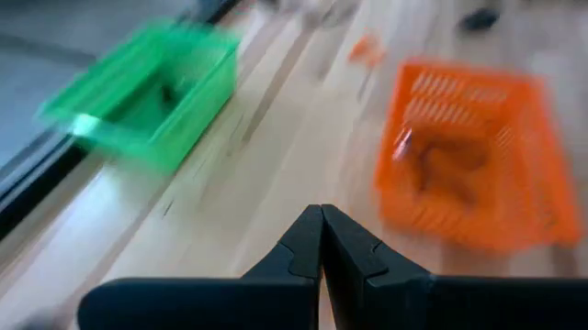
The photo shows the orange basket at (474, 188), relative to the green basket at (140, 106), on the right.
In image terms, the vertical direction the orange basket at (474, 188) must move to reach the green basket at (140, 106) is up.
